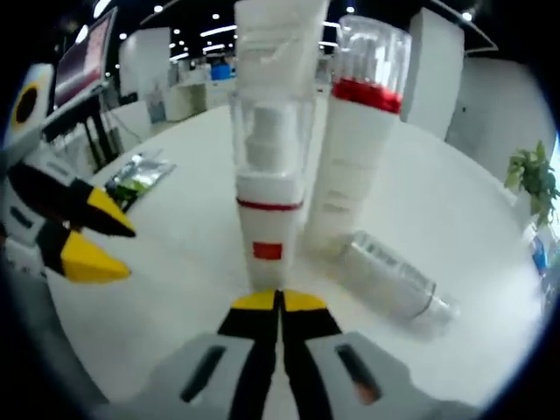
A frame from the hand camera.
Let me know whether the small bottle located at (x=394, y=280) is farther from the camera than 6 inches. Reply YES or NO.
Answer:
NO.
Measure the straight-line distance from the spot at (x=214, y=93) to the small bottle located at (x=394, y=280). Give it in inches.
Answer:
119.1
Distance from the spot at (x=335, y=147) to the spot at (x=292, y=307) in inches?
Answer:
3.4
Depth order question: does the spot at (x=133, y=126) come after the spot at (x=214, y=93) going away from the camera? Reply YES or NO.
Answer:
NO.
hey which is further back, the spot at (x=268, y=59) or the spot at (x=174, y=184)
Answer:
spot at (x=174, y=184)
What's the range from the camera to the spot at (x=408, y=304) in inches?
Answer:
3.7
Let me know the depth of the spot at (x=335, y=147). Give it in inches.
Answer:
3.6
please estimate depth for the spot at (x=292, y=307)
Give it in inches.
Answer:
3.2
